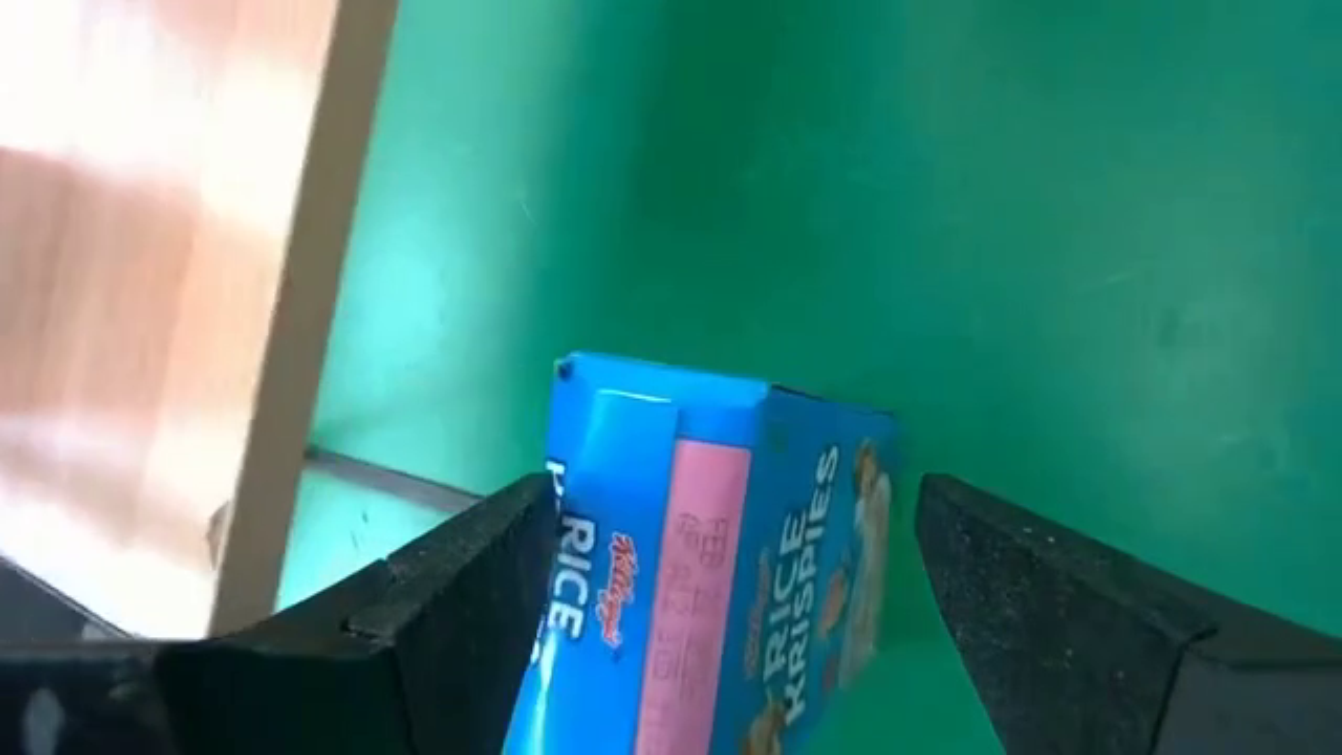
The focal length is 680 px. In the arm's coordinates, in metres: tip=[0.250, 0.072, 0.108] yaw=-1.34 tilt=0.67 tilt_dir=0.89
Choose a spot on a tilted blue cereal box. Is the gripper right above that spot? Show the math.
Tilted blue cereal box: pixel (722, 556)
Where the gripper would land: (739, 502)
Offset right in the picture ≈ 0.001 m
Offset up in the picture ≈ -0.008 m
Picture right, in the arm's axes = (cos(yaw), sin(yaw)) = (cos(-1.34), sin(-1.34)) = (0.229, -0.973)
Picture up, in the arm's axes = (-sin(yaw), cos(yaw)) = (0.973, 0.229)
Move = offset right × picture right + offset up × picture up = 0.001 × (0.229, -0.973) + (-0.008) × (0.973, 0.229) = (-0.008, -0.003) m
Goal = tip + move = (0.250, 0.072) + (-0.008, -0.003) = (0.242, 0.069) m
Distance to move = √((-0.008)² + (-0.003)²) = 0.009 m
Lined up (within 0.02 m)? 0.009 < 0.02, so yes
